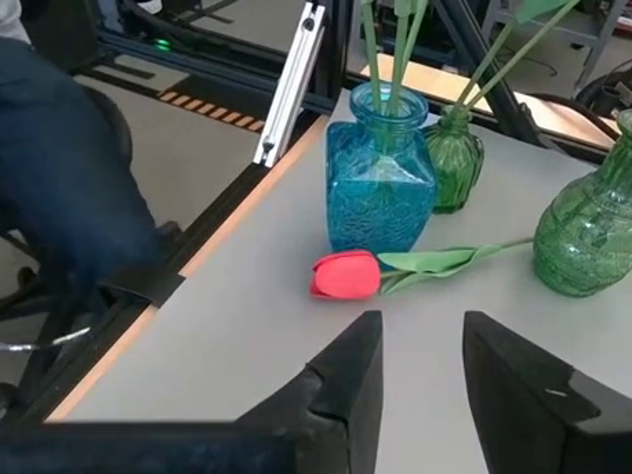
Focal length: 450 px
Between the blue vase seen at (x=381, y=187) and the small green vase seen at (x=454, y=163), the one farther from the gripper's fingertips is the small green vase.
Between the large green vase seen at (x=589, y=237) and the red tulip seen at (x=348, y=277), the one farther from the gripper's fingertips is the large green vase.
